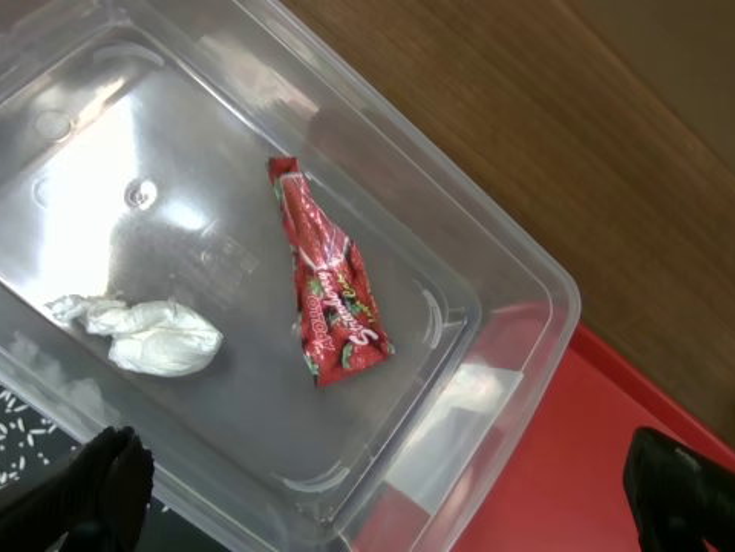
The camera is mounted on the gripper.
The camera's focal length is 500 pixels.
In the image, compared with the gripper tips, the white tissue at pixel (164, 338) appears higher.
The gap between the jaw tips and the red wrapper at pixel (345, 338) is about 204 millimetres.
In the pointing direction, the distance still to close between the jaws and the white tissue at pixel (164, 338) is 137 millimetres.
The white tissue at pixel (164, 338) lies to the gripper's left.
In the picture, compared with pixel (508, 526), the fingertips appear higher.
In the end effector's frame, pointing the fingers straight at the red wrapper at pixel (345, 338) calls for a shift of 26 millimetres to the left and 91 millimetres down.
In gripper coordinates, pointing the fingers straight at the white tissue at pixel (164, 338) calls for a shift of 111 millimetres to the left and 63 millimetres down.
